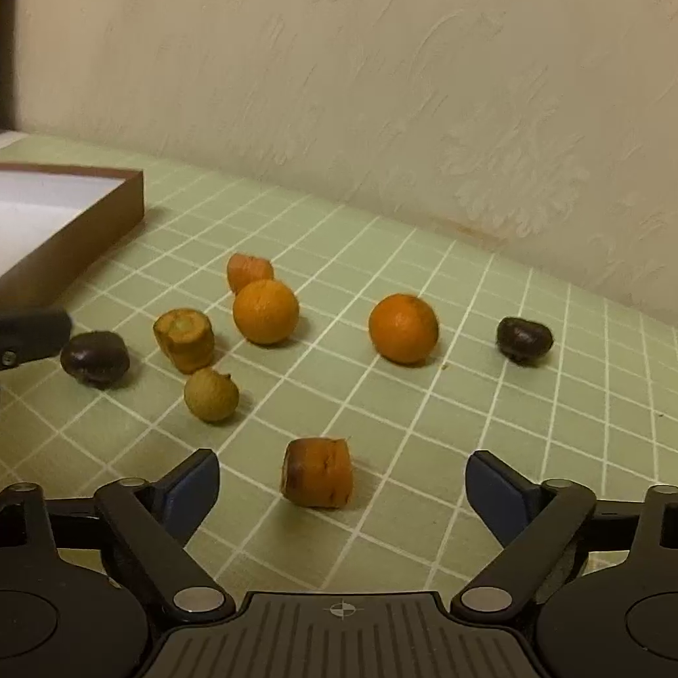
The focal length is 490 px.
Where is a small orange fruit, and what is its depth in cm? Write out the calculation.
Position in the image: (403, 323)
Edge pixels: (373, 308), (433, 348)
Apparent span = sqrt((433 - 373)^2 + (348 - 308)^2) = 72 px
True span ≈ 4.3 cm
Depth = focal length * true span / apparent span = 490 * 4.3 / 72 = 29.3 cm
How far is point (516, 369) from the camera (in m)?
0.31
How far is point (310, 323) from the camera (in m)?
0.32
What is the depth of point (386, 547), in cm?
20.2
